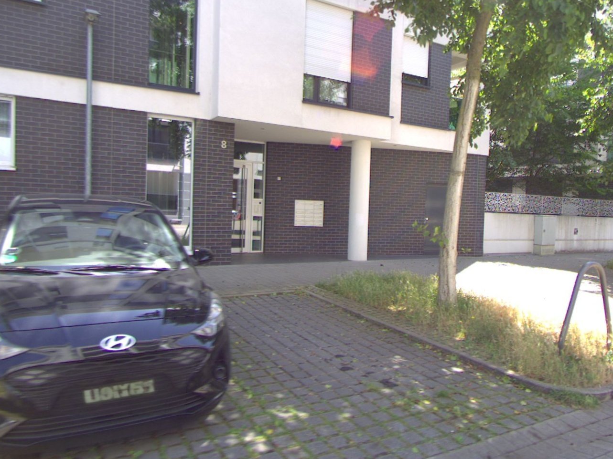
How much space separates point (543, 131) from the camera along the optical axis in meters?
16.5

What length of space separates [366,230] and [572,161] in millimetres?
12349

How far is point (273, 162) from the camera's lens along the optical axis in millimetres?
13065

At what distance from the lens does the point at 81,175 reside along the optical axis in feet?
28.7

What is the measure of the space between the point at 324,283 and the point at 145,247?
399 cm

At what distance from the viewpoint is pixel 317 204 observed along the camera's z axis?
1337 centimetres

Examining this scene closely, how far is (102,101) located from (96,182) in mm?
1499

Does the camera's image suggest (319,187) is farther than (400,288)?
Yes

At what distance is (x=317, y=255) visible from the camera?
12303 mm

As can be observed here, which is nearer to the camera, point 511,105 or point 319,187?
point 511,105

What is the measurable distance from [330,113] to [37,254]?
25.6 ft

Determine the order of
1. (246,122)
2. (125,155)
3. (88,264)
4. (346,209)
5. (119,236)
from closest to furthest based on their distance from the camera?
(88,264) → (119,236) → (125,155) → (246,122) → (346,209)

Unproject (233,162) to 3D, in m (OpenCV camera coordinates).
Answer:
(-1.95, -1.75, 12.72)

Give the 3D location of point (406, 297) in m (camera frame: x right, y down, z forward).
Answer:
(1.45, 0.94, 6.77)

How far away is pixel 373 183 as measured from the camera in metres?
13.7

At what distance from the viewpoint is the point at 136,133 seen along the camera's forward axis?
9.32m

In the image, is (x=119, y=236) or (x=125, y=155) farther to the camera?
(x=125, y=155)

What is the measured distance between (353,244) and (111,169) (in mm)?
6108

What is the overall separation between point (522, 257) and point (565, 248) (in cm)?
473

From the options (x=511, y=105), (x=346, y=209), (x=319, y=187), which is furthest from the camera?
(x=319, y=187)

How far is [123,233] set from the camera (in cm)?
458

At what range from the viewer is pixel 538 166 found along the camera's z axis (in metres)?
18.9

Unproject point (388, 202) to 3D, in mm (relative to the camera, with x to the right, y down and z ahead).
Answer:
(2409, -762, 13805)
